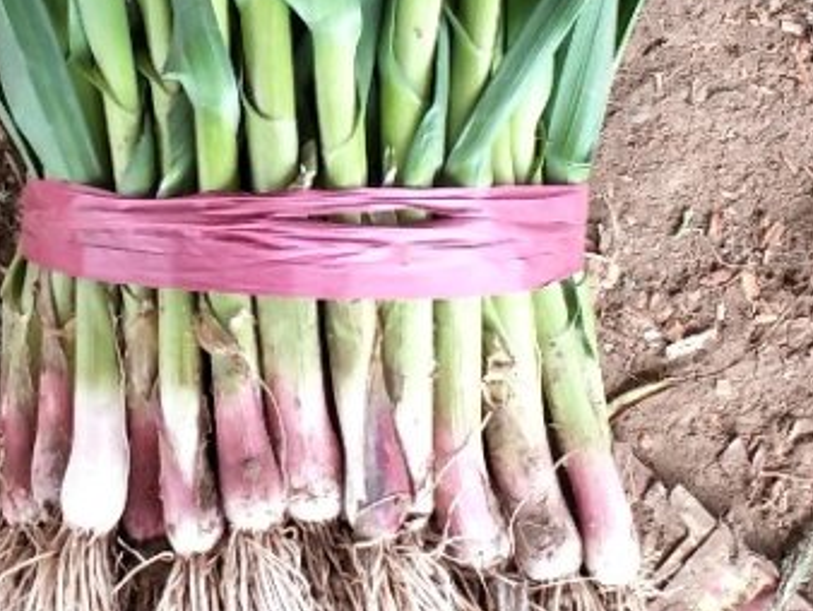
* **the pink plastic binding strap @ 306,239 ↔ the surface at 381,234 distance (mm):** 21
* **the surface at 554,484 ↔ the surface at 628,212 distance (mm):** 142
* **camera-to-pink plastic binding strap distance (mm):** 648
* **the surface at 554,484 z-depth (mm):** 689
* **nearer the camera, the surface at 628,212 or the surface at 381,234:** surface at 381,234
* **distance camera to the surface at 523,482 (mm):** 685
